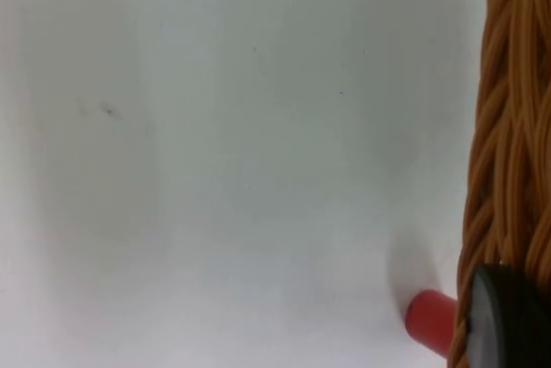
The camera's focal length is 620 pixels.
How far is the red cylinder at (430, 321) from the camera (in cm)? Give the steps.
Physical span ≈ 2.7 cm
Opposite edges: (423, 344), (440, 293)
Span in pixels = sqrt((440 - 423)^2 + (344 - 293)^2) = 54 px
Distance from the camera = focal length * physical span / span in pixels = 620 * 2.7 / 54 = 31.0 cm
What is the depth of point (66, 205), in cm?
24.4
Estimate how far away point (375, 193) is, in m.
0.309
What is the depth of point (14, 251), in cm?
23.7
